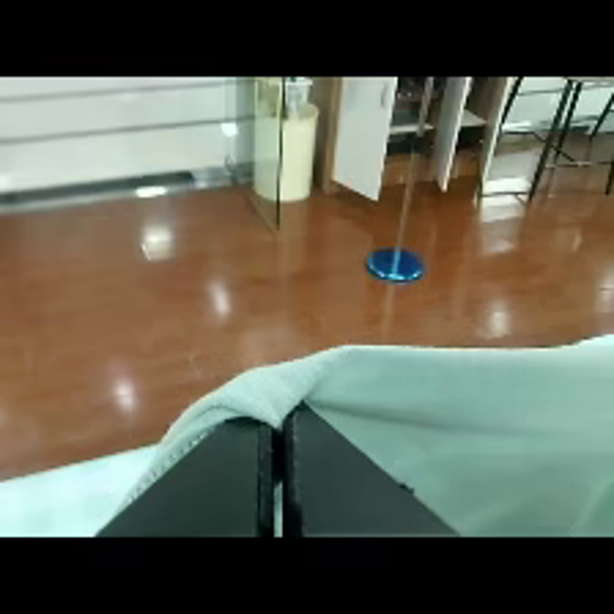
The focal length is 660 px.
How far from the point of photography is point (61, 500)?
2.858ft
